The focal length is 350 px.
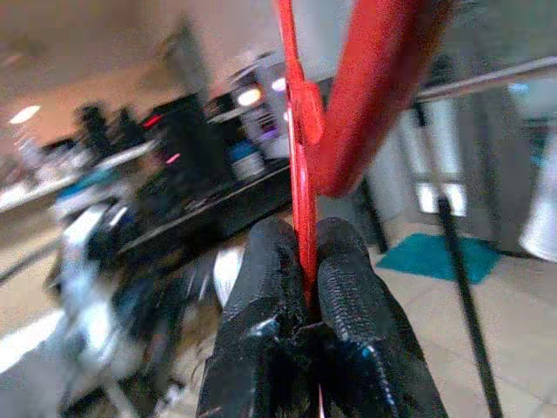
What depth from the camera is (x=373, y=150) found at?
0.061 m

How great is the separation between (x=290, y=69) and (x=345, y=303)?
0.063 metres

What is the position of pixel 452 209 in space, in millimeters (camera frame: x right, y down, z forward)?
(267, 7, 539)

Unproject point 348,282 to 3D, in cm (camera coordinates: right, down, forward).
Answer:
(1.3, 1.5, 6.6)

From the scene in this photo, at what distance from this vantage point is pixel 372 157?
0.062m

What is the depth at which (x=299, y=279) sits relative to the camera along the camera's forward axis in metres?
0.069

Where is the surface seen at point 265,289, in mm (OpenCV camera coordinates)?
(-3, 15, 64)

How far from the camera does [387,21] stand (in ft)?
0.131

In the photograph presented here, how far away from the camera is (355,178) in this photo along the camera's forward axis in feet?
0.201

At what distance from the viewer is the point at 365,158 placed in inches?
2.43

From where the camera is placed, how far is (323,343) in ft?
0.202

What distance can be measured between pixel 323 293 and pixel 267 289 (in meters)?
0.011

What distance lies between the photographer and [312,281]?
0.072 m

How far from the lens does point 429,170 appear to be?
0.506 metres

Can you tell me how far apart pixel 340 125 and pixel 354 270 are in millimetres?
28

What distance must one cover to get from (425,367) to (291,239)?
36 millimetres
